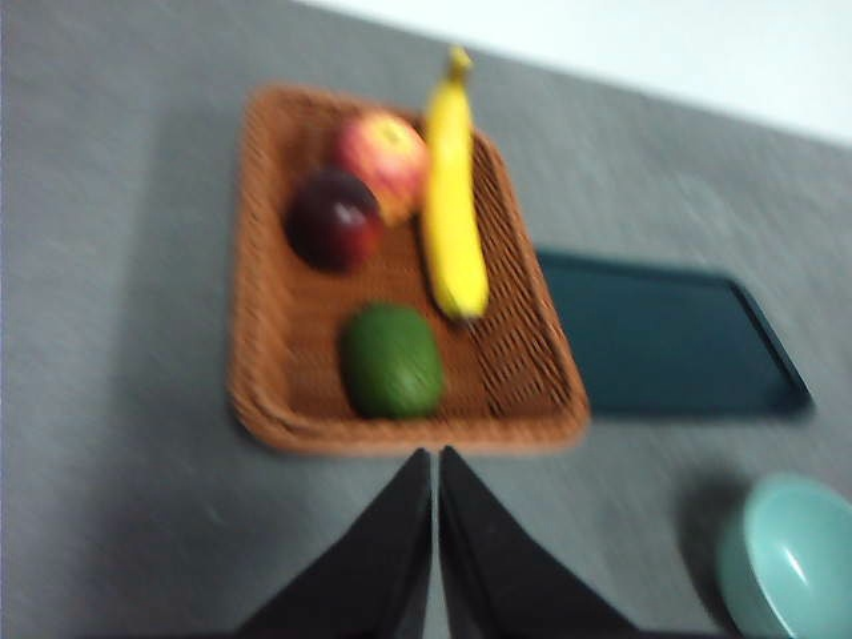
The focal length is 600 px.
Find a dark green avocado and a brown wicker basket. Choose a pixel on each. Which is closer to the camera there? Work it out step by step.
Dark green avocado: at (393, 362), depth ≈ 32.1 cm
Brown wicker basket: at (265, 401), depth ≈ 27.8 cm
Depths: 27.8 < 32.1
Closer: brown wicker basket
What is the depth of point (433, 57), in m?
0.673
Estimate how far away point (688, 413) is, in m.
0.465
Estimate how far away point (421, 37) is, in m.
0.692
